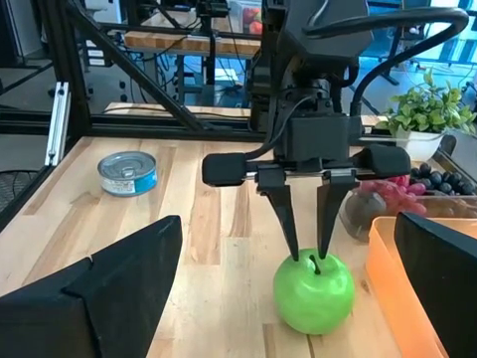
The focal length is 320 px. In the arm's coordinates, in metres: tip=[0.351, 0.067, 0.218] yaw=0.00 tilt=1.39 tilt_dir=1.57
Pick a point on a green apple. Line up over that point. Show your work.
Green apple: pixel (314, 288)
Going straight down, the gripper lands: below the picture
Error right in the picture ~ 0.040 m
Error up in the picture ~ 0.115 m
Picture right, in the arm's axes = (cos(yaw), sin(yaw)) = (cos(0.00), sin(0.00)) = (1.000, 0.000)
Picture up, in the arm's axes = (-sin(yaw), cos(yaw)) = (0.000, 1.000)
Move = error right * picture right + error up * picture up = 0.040 * (1.000, 0.000) + 0.115 * (0.000, 1.000) = (0.040, 0.115) m
New position = tip + move = (0.351, 0.067) + (0.040, 0.115) = (0.391, 0.182) m
Distance to move = sqrt(0.040**2 + 0.115**2) = 0.122 m
Lined up already (within 0.02 m)? 0.122 >= 0.02, so no
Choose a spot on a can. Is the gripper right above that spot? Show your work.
Can: pixel (126, 168)
Going straight down, the gripper lands: below the picture
Error right in the picture ~ -0.218 m
Error up in the picture ~ 0.344 m
Picture right, in the arm's axes = (cos(yaw), sin(yaw)) = (cos(0.00), sin(0.00)) = (1.000, 0.000)
Picture up, in the arm's axes = (-sin(yaw), cos(yaw)) = (0.000, 1.000)
Move = error right * picture right + error up * picture up = -0.218 * (1.000, 0.000) + 0.344 * (0.000, 1.000) = (-0.218, 0.344) m
New position = tip + move = (0.351, 0.067) + (-0.218, 0.344) = (0.133, 0.411) m
Distance to move = sqrt((-0.218)**2 + 0.344**2) = 0.407 m
Lined up (within 0.02 m)? 0.407 >= 0.02, so no
